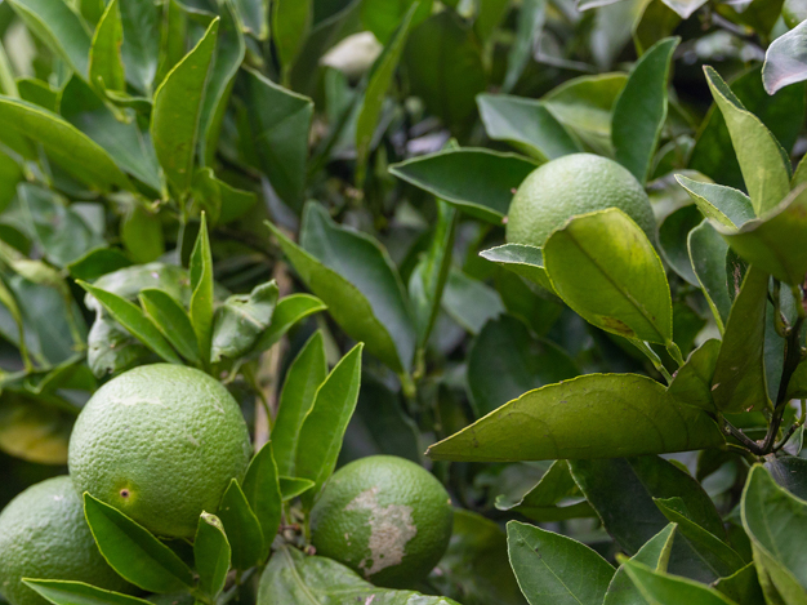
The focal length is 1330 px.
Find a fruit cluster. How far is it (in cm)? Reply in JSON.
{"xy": [169, 493], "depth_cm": 40.0}
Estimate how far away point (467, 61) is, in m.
0.559
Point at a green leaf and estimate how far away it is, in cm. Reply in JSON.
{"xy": [584, 425], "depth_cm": 37.7}
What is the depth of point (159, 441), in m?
0.396
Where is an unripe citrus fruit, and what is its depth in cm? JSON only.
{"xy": [160, 445], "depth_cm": 39.6}
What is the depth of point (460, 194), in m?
0.471
